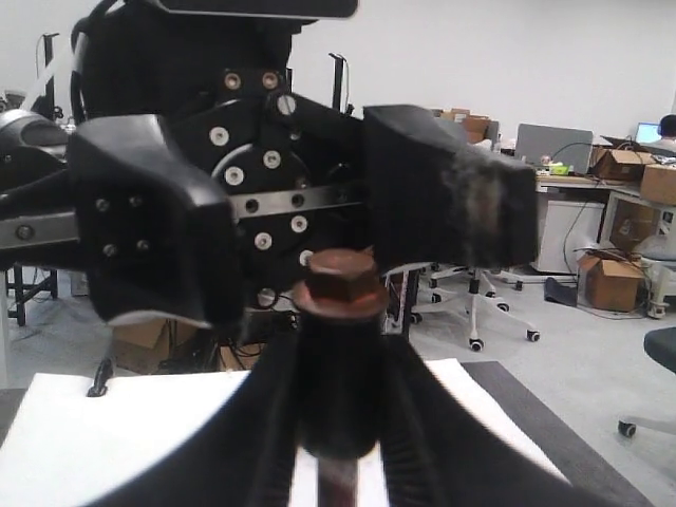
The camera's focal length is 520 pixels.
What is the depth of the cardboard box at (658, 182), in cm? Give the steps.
True size ≈ 19.8 cm
Edge pixels: (658, 165), (658, 202)
Size in the image = 202 − 165 = 37 px
Depth = focal length × true size ÷ size in the image = 520 × 19.8 ÷ 37 = 278.3 cm
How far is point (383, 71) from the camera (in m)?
4.30
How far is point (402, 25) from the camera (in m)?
4.22
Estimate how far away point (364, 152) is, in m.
0.17
